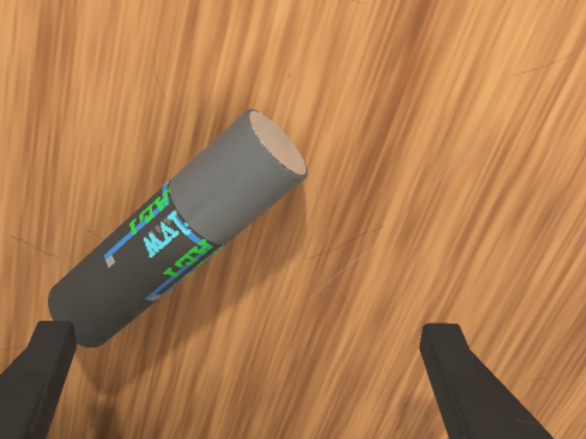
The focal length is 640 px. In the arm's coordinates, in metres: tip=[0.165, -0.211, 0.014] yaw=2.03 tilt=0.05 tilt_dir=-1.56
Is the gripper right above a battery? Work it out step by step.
Battery: at (179, 228)
Going straight down, the gripper lands at: (251, 266)
Error right in the image ~ -0.014 m
Error up in the image ~ 0.021 m
Image right, in the arm's axes = (cos(yaw), sin(yaw)) = (cos(2.03), sin(2.03)) = (-0.443, 0.896)
Image up, in the arm's axes = (-sin(yaw), cos(yaw)) = (-0.896, -0.443)
Move = error right * image right + error up * image up = -0.014 * (-0.443, 0.896) + 0.021 * (-0.896, -0.443) = (-0.013, -0.022) m
Target = tip + move = (0.165, -0.211) + (-0.013, -0.022) = (0.152, -0.233) m
Distance to move = sqrt((-0.013)**2 + (-0.022)**2) = 0.026 m
Lined up (within 0.02 m)? 0.026 >= 0.02, so no
